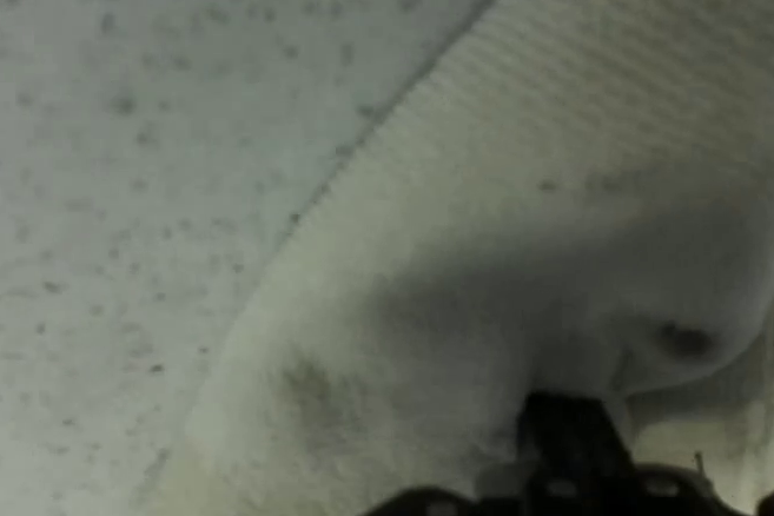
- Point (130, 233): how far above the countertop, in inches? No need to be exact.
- 0 inches
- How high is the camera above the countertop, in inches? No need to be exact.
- 4 inches
